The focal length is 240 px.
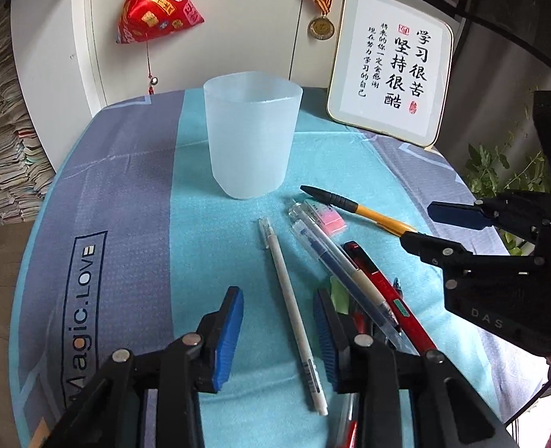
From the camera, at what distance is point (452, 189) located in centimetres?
27.4

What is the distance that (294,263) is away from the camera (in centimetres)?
18.3

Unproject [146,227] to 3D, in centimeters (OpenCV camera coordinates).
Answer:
(-11.1, 0.2, 18.7)

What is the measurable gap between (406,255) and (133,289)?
0.763ft

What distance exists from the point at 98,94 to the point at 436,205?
76.9 centimetres

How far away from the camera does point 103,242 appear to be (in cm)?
17.2

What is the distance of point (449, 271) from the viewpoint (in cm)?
10.7

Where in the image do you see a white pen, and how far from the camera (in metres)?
[290, 311], 0.155 metres

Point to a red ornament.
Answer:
(155, 10)

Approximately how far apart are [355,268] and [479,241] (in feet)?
0.67

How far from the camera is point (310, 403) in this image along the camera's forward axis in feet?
0.39

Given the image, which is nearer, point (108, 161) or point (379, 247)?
point (379, 247)

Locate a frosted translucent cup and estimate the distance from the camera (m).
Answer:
[251,137], 0.166 m

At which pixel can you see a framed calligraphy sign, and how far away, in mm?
(393, 66), 275 mm

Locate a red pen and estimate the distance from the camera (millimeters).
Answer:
[387,291], 161 millimeters

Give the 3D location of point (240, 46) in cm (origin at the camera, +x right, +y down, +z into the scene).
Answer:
(-9.0, -44.0, 47.8)

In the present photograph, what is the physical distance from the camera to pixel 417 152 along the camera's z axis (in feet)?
1.04

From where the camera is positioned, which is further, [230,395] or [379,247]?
[379,247]

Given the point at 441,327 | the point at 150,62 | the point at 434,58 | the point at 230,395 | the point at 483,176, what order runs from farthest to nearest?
the point at 150,62 → the point at 483,176 → the point at 434,58 → the point at 441,327 → the point at 230,395

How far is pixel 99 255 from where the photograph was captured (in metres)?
0.16

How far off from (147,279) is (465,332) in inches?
10.77

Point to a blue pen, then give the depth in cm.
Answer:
[340,271], 16.8 cm

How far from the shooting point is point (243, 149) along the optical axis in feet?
0.57
